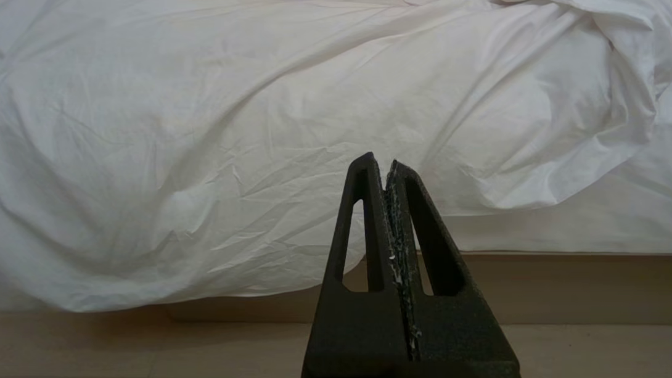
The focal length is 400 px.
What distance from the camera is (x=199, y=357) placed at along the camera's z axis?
0.816m

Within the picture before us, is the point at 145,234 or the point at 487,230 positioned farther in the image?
the point at 487,230

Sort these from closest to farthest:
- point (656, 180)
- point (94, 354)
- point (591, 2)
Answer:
point (591, 2)
point (656, 180)
point (94, 354)

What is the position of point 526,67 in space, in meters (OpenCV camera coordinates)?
(0.228, -0.145, 0.464)

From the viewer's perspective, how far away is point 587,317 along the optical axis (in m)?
0.856

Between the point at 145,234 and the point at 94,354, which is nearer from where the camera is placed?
the point at 145,234

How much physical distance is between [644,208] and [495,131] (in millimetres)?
287

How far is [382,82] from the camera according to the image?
1.490 feet

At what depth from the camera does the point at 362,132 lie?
0.454m

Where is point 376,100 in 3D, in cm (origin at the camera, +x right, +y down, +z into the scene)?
(4.6, -10.0, 45.1)

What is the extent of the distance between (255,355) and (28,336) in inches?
19.14

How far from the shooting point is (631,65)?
411 millimetres

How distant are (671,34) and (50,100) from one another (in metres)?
0.750

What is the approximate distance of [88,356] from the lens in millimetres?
826

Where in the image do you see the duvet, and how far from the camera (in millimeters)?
(238,128), 476 millimeters

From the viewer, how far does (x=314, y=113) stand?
458 millimetres

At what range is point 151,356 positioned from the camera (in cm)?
82.1

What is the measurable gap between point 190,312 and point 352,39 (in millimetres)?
664
